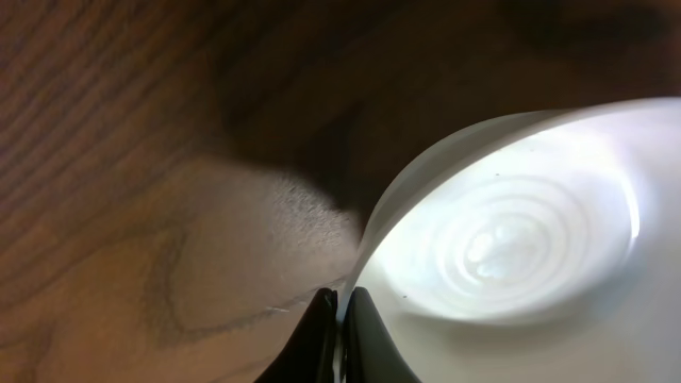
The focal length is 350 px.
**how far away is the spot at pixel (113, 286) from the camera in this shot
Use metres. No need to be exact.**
0.13 m

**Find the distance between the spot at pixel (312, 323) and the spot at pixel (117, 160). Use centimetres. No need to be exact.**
9 cm

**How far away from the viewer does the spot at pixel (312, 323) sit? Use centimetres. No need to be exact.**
7 cm

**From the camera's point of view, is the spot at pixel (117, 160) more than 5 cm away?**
yes

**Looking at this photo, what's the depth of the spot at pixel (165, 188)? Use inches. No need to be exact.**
5 in

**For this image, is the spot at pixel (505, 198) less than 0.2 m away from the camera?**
yes

